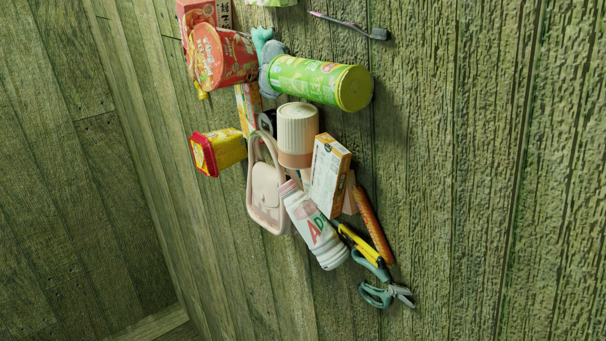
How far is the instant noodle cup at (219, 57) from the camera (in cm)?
91.9
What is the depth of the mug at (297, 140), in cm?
84.3
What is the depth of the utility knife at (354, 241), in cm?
84.6
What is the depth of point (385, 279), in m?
0.820
